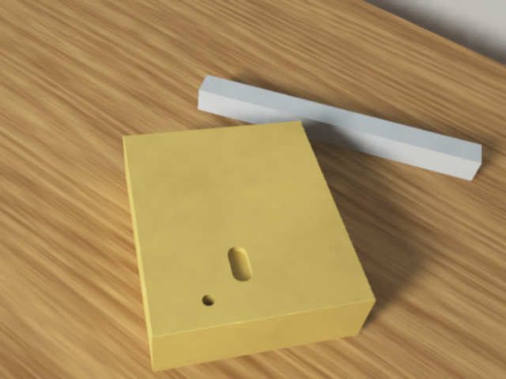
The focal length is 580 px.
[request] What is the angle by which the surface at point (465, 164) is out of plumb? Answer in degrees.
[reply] 0
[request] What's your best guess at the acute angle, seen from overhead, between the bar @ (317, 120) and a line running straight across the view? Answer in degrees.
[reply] 15
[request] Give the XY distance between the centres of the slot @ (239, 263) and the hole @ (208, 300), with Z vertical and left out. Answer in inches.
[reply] 1.2
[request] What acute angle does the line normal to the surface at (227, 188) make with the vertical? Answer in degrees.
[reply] 0
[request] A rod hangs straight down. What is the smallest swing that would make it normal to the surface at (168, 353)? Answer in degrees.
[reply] 90
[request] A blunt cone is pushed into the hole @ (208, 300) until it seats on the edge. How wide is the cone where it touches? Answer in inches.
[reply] 0.3
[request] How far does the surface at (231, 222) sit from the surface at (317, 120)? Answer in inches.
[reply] 5.7
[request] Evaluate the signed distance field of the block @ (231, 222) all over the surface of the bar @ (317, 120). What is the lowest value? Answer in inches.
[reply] 1.2
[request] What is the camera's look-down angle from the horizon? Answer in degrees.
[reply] 49
